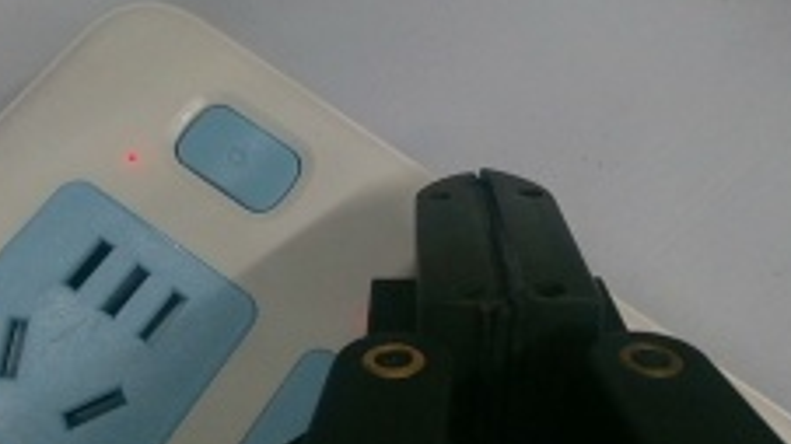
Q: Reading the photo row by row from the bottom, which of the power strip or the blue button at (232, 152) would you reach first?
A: the power strip
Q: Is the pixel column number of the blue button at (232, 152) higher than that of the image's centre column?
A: no
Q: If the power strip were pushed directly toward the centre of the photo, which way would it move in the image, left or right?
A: right
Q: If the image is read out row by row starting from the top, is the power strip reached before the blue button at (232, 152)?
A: no
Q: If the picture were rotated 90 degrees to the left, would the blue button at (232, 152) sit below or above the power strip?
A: above
